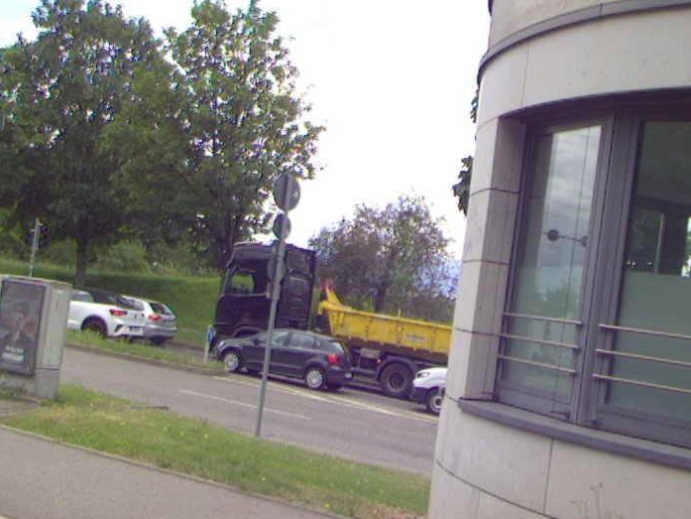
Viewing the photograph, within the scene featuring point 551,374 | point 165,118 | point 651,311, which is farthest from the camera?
point 165,118

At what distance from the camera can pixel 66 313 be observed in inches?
397

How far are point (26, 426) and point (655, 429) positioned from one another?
534 cm

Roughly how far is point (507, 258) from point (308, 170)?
29016 millimetres

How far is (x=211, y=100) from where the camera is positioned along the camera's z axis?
3182 cm

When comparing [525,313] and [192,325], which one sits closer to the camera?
[525,313]

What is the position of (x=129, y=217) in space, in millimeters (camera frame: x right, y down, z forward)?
(-8980, -1636, 41182)

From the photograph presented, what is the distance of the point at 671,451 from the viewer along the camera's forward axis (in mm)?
5480

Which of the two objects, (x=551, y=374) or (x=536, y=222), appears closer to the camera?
(x=551, y=374)

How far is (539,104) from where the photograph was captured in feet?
21.3

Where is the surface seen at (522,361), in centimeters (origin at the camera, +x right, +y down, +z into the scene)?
(123, 68, 670)

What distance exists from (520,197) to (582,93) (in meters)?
1.10

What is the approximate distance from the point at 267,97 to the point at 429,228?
10797 mm

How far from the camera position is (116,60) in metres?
41.5

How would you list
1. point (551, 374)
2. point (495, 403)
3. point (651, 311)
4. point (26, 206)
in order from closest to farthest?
point (651, 311)
point (551, 374)
point (495, 403)
point (26, 206)

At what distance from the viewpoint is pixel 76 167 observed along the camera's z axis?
1584 inches

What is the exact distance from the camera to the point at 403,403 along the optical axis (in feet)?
87.9

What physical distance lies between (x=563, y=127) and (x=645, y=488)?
8.05ft

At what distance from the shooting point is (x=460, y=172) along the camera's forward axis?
12.9m

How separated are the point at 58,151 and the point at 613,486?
1495 inches

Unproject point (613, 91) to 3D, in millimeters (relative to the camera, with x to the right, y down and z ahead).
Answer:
(1616, -969, 5911)

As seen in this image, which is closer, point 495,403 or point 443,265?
point 495,403

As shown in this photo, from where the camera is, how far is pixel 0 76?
4205 centimetres
